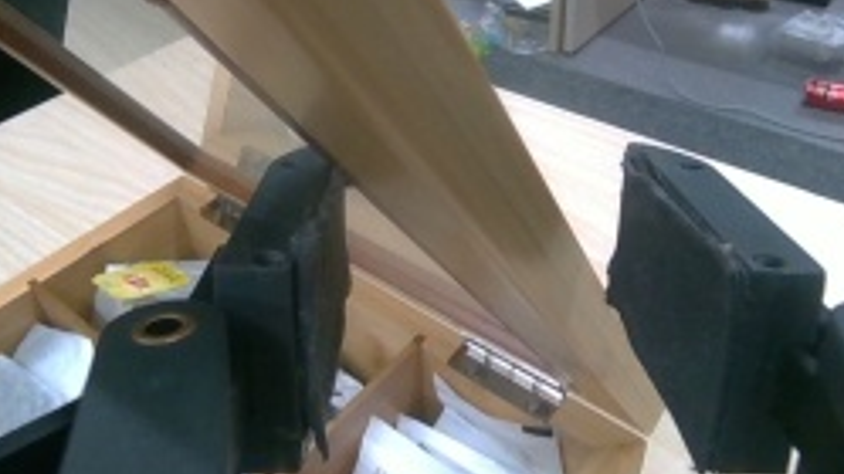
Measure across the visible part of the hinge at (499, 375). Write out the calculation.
Actual size ≈ 3.9 cm
Edges: (454, 353), (560, 406)
Size in pixels = √((560 - 454)² + (406 - 353)²) = 119 px
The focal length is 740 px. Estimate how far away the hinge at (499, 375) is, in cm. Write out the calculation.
Distance from the camera = focal length × actual size / size in pixels = 740 × 3.9 / 119 = 24.3 cm
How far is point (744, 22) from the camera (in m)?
1.962
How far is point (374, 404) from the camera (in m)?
0.242
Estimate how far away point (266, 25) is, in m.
0.060
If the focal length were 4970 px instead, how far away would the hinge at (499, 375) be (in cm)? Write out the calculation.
Distance from the camera = focal length × actual size / size in pixels = 4970 × 3.9 / 119 = 162.9 cm
